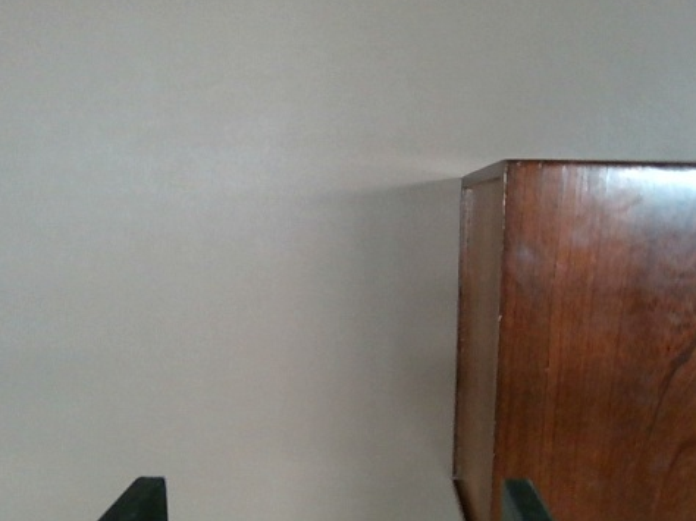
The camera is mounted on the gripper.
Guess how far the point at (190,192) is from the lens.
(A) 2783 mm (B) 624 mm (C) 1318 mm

B

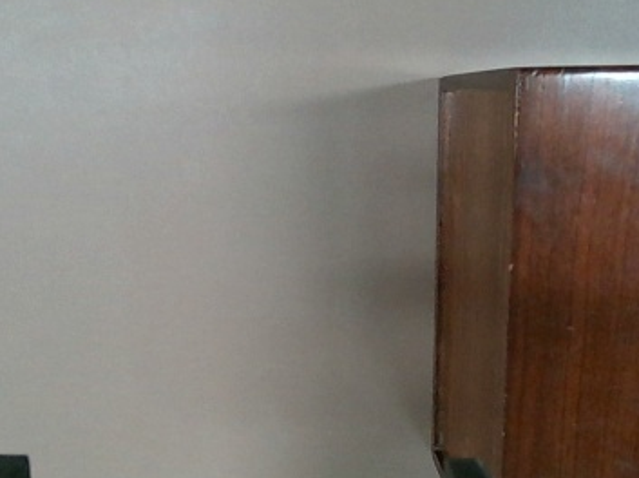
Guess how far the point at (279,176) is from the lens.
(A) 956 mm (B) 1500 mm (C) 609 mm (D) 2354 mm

C

